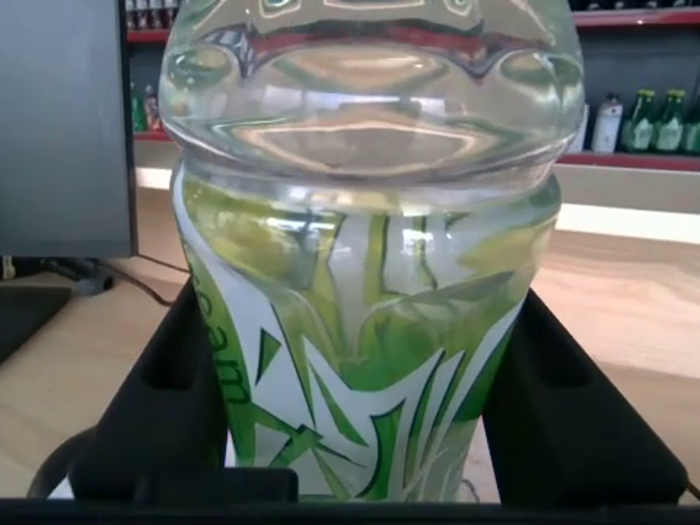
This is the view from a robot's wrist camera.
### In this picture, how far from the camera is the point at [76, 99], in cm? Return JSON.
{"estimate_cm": 39.8}

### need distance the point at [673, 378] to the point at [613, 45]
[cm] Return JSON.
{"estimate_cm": 155.6}

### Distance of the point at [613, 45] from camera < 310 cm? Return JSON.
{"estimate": true}

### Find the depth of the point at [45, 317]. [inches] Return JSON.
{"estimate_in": 19.9}

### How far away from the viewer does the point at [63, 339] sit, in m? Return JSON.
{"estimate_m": 0.482}

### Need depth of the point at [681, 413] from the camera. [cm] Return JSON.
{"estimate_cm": 41.1}

